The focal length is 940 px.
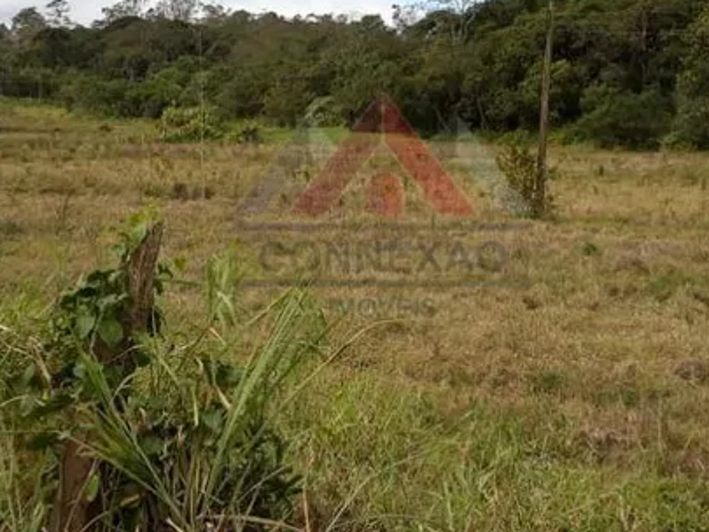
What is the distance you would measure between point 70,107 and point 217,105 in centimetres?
1270

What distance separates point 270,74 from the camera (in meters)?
32.1

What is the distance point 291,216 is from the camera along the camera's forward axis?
46.1 feet

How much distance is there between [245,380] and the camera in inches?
70.0

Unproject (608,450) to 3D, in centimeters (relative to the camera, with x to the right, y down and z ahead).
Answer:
(117, 84, 448)

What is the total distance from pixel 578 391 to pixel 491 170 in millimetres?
14067

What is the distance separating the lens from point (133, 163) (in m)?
20.4

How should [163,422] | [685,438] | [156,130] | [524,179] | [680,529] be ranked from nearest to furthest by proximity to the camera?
1. [163,422]
2. [680,529]
3. [685,438]
4. [524,179]
5. [156,130]

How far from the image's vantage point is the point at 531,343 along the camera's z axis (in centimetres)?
655

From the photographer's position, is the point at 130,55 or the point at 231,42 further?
the point at 231,42

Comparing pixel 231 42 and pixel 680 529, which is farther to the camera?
pixel 231 42

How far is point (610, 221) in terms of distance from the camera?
14113 millimetres

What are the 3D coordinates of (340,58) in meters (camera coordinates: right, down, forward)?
(-0.51, -7.52, 33.49)

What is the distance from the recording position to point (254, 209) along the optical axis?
46.6ft

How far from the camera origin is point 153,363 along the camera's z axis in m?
1.77

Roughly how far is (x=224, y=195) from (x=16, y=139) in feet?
28.4

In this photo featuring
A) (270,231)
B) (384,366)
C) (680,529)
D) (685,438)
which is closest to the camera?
(680,529)

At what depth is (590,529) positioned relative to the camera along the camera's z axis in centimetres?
252

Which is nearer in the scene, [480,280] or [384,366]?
[384,366]

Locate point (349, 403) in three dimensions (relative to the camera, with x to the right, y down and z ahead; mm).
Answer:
(-18, 438, 3127)

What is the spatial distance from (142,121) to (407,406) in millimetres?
24474

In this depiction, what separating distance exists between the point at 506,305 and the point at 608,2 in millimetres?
36717

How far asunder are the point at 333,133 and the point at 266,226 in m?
10.0
